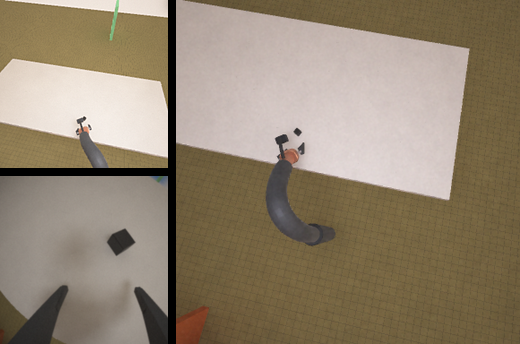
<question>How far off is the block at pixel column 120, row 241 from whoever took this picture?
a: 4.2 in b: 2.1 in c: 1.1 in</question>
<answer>a: 4.2 in</answer>
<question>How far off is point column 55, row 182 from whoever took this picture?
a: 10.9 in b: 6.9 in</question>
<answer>b: 6.9 in</answer>
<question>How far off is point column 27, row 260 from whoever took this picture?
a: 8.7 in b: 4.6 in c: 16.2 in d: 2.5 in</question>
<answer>b: 4.6 in</answer>
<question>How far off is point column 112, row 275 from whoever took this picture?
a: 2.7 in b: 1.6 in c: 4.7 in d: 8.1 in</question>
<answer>c: 4.7 in</answer>
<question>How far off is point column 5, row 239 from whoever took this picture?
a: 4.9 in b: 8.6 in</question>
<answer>a: 4.9 in</answer>
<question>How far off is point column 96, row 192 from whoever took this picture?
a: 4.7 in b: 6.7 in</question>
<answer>b: 6.7 in</answer>
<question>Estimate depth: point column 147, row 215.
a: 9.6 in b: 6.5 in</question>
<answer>b: 6.5 in</answer>
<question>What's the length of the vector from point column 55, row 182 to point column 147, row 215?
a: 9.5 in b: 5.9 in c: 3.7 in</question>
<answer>a: 9.5 in</answer>
